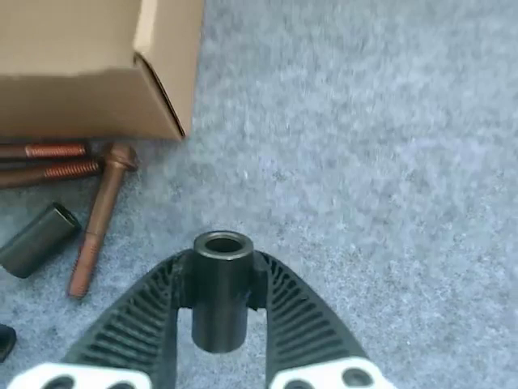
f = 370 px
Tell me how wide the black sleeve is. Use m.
0.019 meters
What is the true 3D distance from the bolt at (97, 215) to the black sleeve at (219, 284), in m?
0.090 meters
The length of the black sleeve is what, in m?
0.038 meters
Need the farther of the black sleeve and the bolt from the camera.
the bolt
